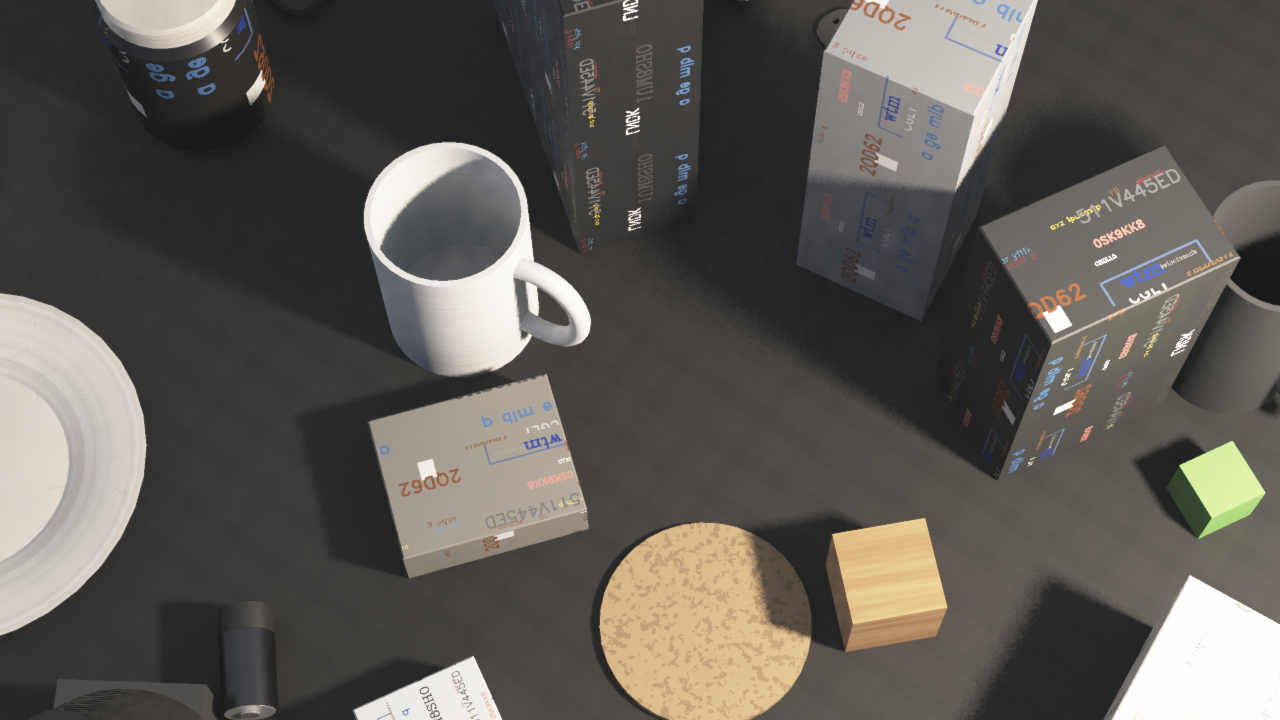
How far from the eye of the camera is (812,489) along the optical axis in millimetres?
1048

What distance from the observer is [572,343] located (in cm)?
104.0

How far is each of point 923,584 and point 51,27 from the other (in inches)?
21.91

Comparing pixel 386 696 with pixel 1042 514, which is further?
pixel 1042 514

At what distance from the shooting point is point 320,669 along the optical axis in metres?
1.012

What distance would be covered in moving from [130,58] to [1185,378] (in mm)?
536

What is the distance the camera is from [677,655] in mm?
1009

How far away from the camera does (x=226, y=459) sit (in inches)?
41.59

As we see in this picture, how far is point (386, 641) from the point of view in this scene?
1.017m

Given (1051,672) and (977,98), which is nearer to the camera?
(977,98)

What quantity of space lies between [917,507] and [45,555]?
0.418 meters

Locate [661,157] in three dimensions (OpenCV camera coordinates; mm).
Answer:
(10, -97, 1037)

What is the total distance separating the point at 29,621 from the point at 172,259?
0.666 feet

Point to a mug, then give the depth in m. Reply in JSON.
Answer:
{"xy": [457, 237], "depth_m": 1.093}

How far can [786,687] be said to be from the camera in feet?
3.289

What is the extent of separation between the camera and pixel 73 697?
97.0cm

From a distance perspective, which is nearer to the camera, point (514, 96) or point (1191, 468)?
point (1191, 468)

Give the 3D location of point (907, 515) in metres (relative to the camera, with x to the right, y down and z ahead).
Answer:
(0.129, 0.075, 1.042)
